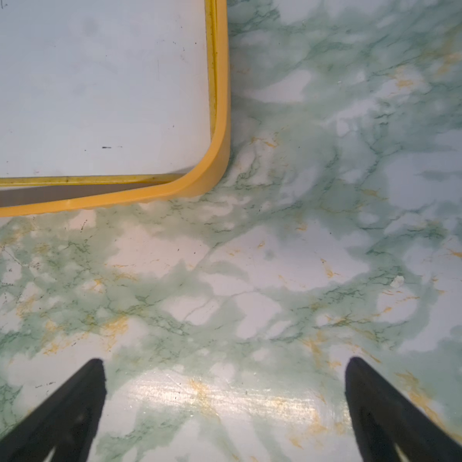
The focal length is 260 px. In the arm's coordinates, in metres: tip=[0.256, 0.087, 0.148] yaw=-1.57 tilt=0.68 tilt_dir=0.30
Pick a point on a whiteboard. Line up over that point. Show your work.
Whiteboard: pixel (51, 87)
Going straight down, the gripper lands at: (253, 319)
Error right in the picture: about -0.134 m
Error up in the picture: about 0.158 m
Picture right, in the arm's axes = (cos(yaw), sin(yaw)) = (cos(-1.57), sin(-1.57)) = (0.001, -1.000)
Picture up, in the arm's axes = (-sin(yaw), cos(yaw)) = (1.000, 0.001)
Move = error right * picture right + error up * picture up = -0.134 * (0.001, -1.000) + 0.158 * (1.000, 0.001) = (0.158, 0.134) m
Goal = tip + move = (0.256, 0.087) + (0.158, 0.134) = (0.414, 0.221) m
Distance to move = sqrt(0.158^2 + 0.134^2) = 0.207 m
Already lined up (within 0.02 m)? 0.207 >= 0.02, so no
